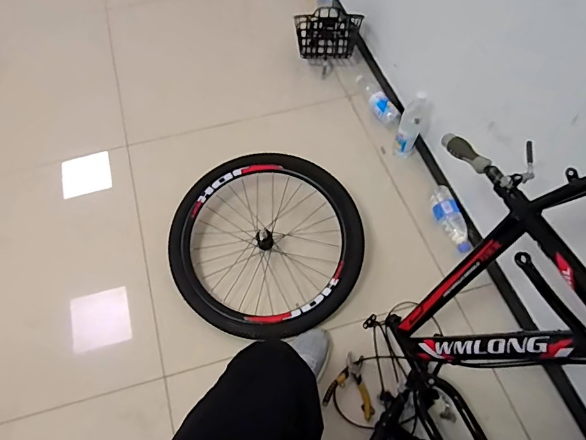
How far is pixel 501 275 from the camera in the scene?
3.803 ft

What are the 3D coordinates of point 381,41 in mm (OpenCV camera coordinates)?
(301, -609, 1516)

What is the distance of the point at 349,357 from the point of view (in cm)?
105.3

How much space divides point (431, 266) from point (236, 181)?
23.64 inches

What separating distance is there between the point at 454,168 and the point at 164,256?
2.849 feet

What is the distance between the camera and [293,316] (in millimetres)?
1067

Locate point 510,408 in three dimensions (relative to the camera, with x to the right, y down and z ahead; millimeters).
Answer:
(512, 445, 998)

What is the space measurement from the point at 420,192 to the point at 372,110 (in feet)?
1.13

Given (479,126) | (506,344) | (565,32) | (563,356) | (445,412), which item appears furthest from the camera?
(479,126)

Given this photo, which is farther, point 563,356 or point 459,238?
point 459,238

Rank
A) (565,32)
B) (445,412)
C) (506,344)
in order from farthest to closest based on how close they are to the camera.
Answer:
(445,412)
(565,32)
(506,344)

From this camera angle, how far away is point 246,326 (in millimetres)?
1054

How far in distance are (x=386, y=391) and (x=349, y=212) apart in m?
0.47

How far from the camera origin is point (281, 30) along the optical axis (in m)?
1.85

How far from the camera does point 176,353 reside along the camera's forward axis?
3.429 ft

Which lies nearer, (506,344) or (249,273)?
(506,344)

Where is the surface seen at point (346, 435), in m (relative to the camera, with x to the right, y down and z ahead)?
(0.119, 0.487, 0.930)

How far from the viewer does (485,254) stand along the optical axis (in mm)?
770

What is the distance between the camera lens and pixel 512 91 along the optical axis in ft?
3.22

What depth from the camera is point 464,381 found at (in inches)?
41.34

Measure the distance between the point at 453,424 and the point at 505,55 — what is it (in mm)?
841

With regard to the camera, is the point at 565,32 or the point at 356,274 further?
the point at 356,274

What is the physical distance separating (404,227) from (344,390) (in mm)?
504
